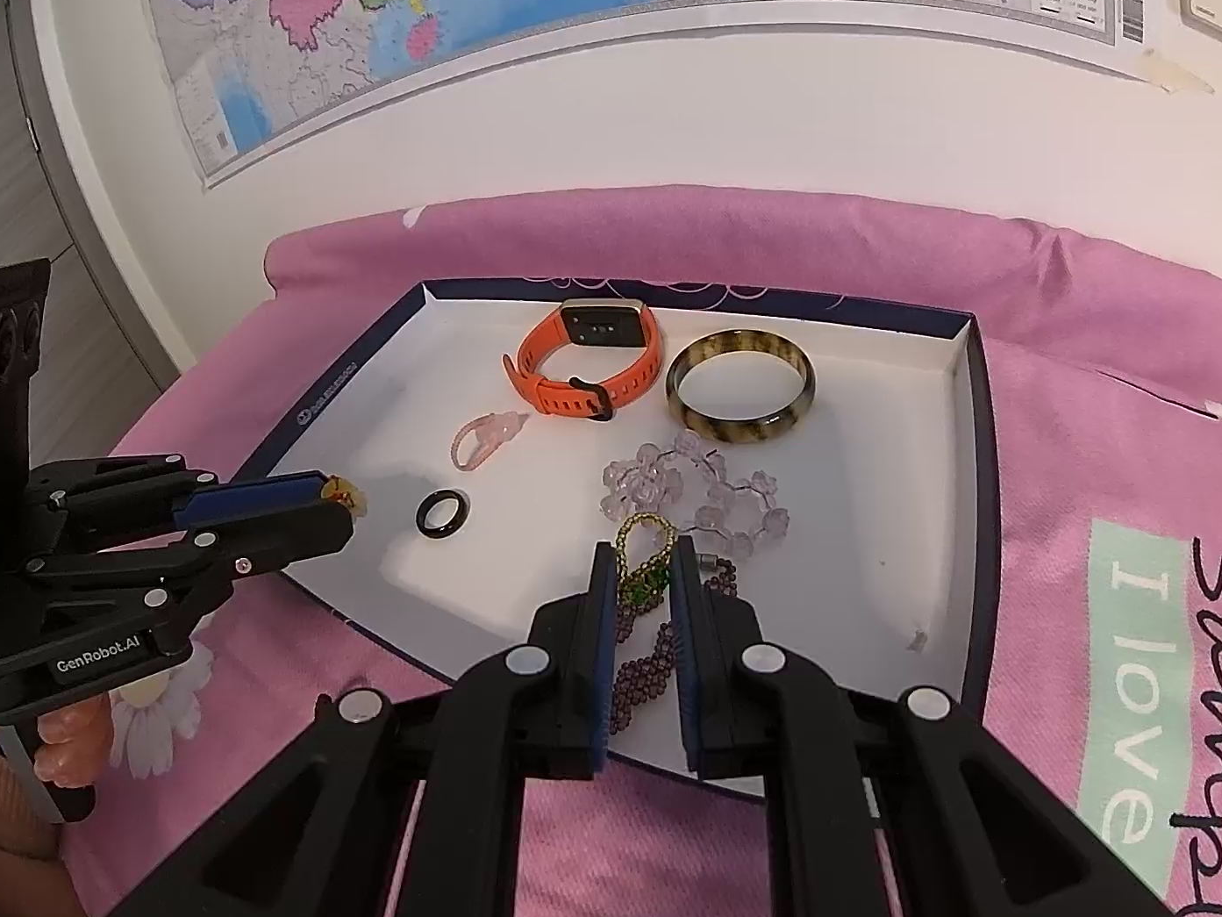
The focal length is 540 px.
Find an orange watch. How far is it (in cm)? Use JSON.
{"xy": [614, 323], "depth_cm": 24.9}
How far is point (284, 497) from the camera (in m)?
0.15
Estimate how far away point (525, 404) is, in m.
0.24
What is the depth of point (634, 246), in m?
0.31
